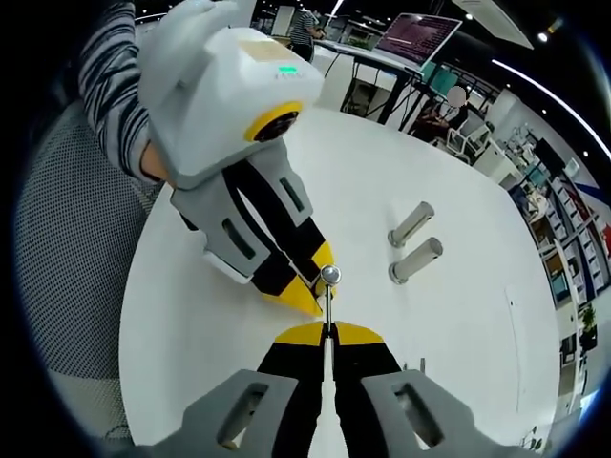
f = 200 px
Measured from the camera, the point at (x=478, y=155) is 234.0 centimetres away.
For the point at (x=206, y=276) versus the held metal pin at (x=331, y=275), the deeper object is the point at (x=206, y=276).
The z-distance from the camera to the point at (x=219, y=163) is 8.4 centimetres.
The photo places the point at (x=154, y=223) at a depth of 16.3 centimetres.
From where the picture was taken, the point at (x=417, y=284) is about 21.0 centimetres away.
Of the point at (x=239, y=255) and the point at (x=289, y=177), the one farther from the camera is the point at (x=289, y=177).
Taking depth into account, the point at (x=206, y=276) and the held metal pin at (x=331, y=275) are 11.3 centimetres apart.
